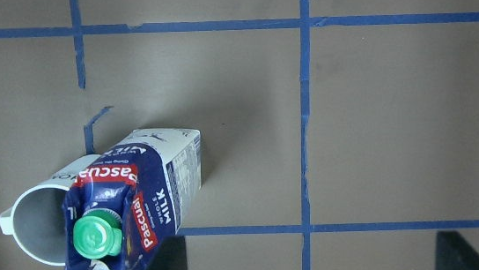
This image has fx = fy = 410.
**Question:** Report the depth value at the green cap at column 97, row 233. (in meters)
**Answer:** 0.273 meters

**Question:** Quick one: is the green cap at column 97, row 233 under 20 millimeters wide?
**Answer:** nope

